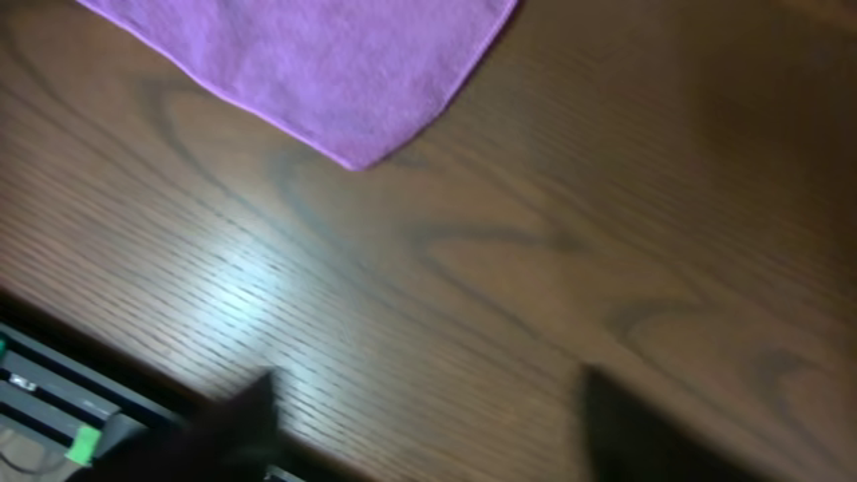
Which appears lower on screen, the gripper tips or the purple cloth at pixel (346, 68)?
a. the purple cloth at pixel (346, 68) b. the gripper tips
b. the gripper tips
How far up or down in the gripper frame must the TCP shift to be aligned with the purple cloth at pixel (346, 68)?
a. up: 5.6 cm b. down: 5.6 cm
a. up: 5.6 cm
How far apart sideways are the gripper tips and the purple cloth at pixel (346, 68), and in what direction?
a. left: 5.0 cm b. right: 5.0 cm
a. left: 5.0 cm
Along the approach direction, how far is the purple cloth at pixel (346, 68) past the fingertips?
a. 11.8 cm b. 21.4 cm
b. 21.4 cm
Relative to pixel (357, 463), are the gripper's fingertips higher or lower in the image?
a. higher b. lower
a. higher
